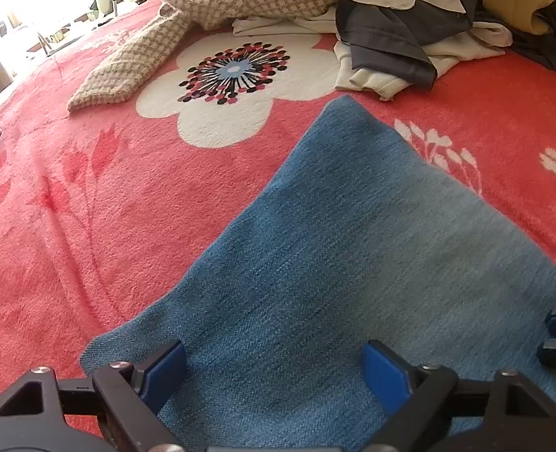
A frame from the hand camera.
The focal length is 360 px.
Please report how much more distance separates the camera from point (110, 26) than from point (444, 190). No need to be exact. Answer: 405 mm
Based on this photo, what's the distance between point (342, 388) and point (27, 305)? No need to be exact. Answer: 256 mm
For this image, determine the depth of point (27, 305). No need to be exact. Answer: 249 mm
What's the length of the vector from point (47, 263) to point (444, 190)? No need to be exact. Answer: 305 mm
Camera distance of point (342, 388)? No need to be exact. Answer: 148 mm
